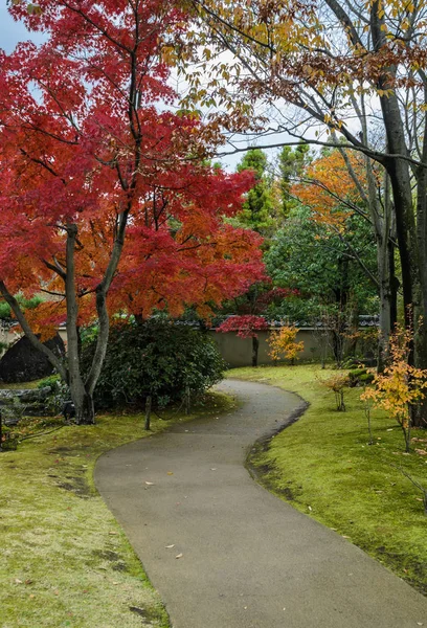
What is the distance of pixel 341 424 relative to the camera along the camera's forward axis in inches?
358

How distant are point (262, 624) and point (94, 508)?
2.46 metres

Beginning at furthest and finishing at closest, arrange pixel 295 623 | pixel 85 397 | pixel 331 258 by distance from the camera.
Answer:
pixel 331 258, pixel 85 397, pixel 295 623

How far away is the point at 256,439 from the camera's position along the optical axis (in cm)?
877

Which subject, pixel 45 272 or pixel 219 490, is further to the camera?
pixel 45 272

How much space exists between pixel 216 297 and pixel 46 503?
22.2 feet

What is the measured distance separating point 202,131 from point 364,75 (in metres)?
2.01

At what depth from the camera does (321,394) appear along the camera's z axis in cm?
1377

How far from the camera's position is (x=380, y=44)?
759cm

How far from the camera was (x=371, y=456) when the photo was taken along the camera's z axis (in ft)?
21.2

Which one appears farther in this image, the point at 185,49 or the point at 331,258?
the point at 331,258

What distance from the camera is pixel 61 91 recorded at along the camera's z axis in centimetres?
836

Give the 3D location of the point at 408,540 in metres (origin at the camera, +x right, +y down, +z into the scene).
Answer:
(1.52, 1.76, 4.17)

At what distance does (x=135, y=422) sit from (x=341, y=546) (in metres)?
6.51

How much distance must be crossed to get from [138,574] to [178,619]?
0.65 meters

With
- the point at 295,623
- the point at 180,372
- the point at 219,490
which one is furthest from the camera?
the point at 180,372

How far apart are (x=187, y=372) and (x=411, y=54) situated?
7.39 metres

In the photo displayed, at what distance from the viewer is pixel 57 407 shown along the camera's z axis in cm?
1248

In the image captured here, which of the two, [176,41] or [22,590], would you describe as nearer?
[22,590]

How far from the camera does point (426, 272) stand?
8062 millimetres

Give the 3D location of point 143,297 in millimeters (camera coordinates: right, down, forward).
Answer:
(-1387, -323, 10688)

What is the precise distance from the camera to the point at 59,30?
7934 mm

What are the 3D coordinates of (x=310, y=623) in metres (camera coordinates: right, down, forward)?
(0.55, 1.75, 3.03)
